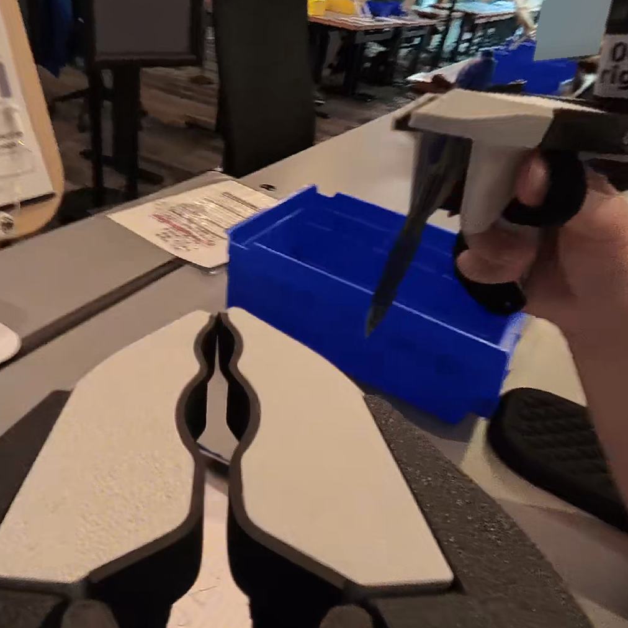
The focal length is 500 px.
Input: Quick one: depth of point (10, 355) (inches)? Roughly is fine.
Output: 16 in.
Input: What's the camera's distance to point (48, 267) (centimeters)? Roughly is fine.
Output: 55 cm.
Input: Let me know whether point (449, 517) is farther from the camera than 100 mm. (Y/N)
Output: N.
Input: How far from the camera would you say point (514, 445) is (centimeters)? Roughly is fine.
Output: 47 cm.
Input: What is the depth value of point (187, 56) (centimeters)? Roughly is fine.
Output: 97 cm.
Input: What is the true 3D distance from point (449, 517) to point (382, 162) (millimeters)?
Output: 1298 mm.
